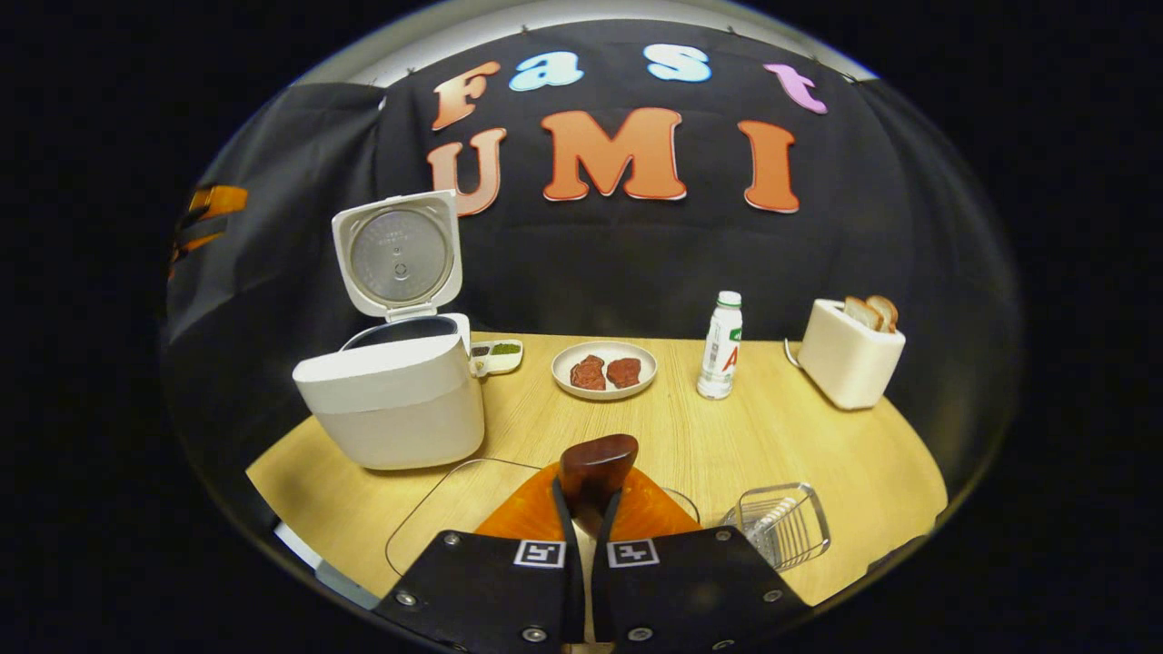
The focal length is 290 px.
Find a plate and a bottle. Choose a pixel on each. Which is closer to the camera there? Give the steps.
Plate: at (611, 351), depth ≈ 61.9 cm
Bottle: at (724, 334), depth ≈ 40.2 cm
Comparison: 40.2 < 61.9
Closer to the camera: bottle
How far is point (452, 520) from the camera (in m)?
0.231
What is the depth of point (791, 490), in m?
0.222
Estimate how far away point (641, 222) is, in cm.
65.4
